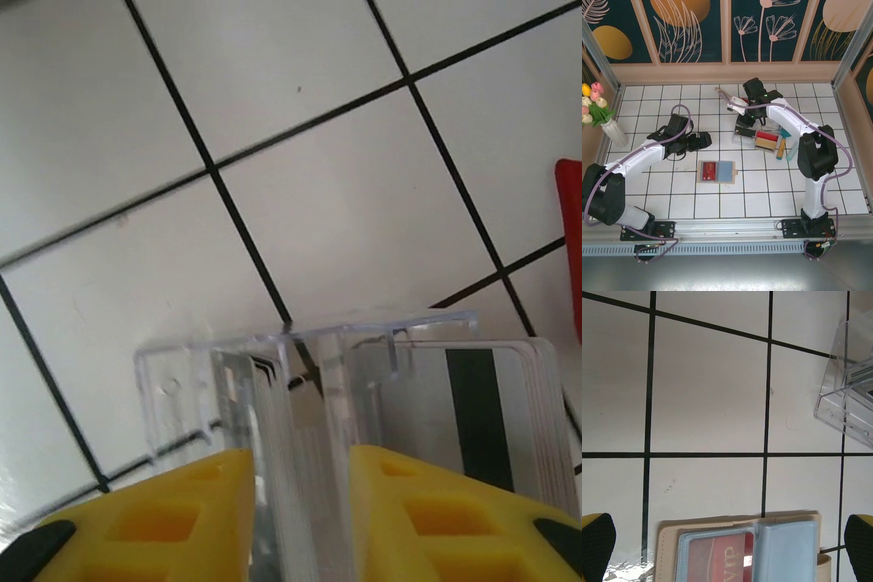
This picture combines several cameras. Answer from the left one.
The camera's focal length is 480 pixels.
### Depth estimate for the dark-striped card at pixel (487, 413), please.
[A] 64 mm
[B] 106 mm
B

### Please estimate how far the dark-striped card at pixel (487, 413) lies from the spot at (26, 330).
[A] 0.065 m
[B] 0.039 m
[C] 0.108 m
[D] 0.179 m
D

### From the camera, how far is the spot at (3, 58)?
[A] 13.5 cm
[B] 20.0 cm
B

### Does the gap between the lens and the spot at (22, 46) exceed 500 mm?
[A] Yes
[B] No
B

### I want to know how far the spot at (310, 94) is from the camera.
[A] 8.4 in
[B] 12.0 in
A

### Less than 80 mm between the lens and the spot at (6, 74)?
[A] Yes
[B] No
B

